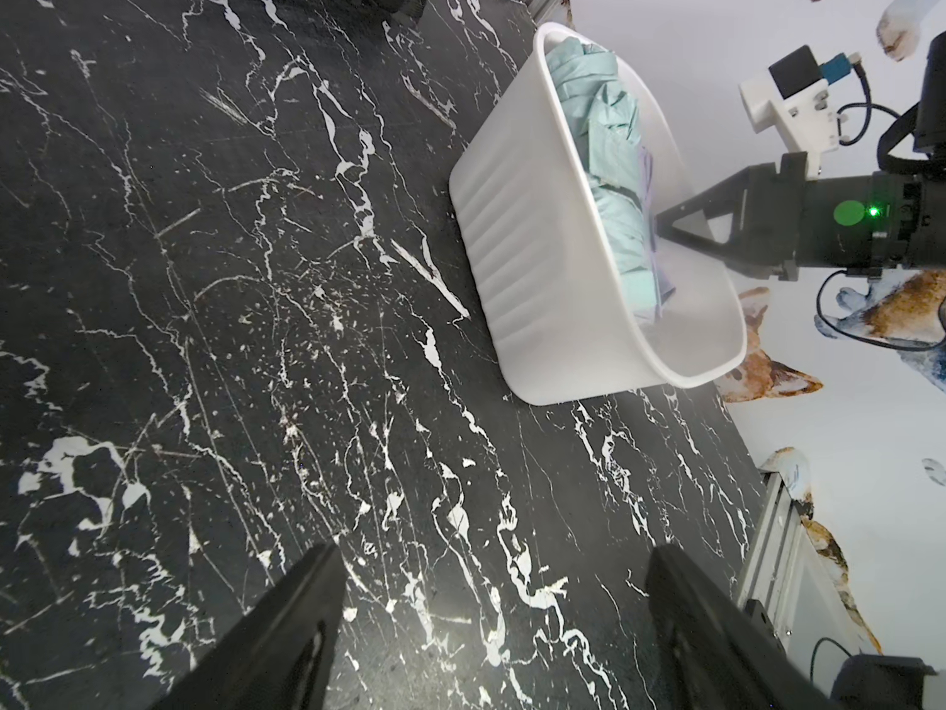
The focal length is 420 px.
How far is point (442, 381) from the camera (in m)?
0.30
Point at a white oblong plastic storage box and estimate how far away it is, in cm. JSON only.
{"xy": [573, 347], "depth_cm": 27.1}
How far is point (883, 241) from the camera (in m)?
0.25
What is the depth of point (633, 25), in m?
0.55
